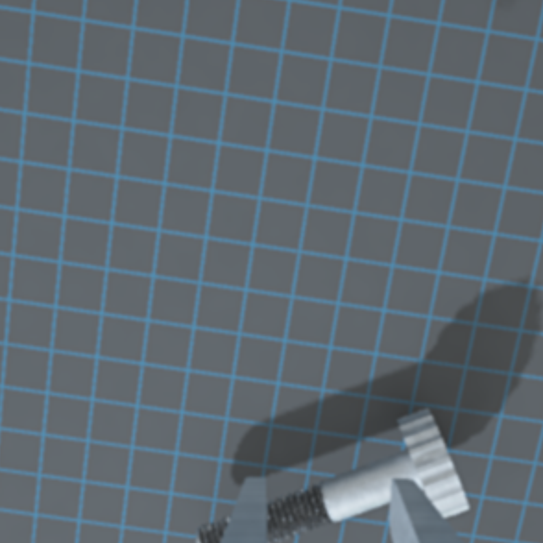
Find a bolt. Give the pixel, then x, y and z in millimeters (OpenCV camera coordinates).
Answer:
(359, 488), at (16, 40, 139)

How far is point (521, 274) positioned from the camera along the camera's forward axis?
142 millimetres

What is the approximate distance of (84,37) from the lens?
5.21 inches

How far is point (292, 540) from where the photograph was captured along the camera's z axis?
15.6 centimetres

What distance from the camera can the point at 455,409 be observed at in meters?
0.149

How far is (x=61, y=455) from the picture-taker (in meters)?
0.151

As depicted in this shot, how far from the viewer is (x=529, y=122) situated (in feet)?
0.444

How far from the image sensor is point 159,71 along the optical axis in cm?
13.4
